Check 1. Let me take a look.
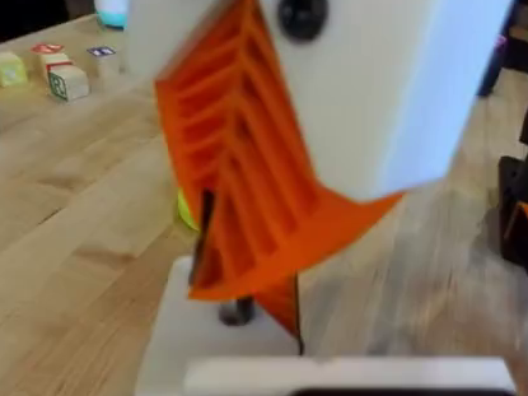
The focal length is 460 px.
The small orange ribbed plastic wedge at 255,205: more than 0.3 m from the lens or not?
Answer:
No
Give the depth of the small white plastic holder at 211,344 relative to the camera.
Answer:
0.125 m
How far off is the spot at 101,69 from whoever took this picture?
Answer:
0.621 m
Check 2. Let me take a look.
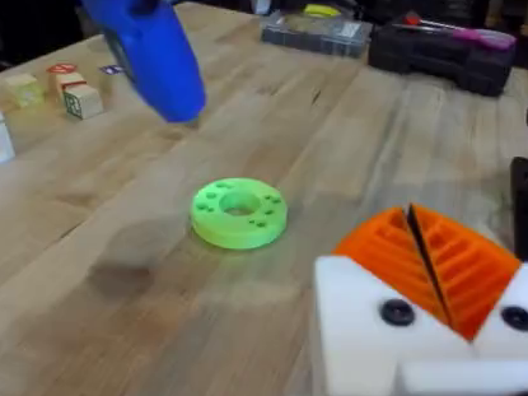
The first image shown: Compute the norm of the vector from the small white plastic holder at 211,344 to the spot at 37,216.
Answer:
0.332 m
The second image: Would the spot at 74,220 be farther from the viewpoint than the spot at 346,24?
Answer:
No
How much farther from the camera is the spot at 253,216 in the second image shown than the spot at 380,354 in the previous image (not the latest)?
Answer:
0.094 m
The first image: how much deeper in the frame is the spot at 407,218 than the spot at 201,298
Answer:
0.324 m
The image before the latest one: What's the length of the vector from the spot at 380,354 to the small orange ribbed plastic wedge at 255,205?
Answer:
0.251 m
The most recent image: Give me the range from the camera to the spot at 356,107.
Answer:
0.662 m
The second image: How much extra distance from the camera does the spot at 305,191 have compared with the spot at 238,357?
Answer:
0.164 m
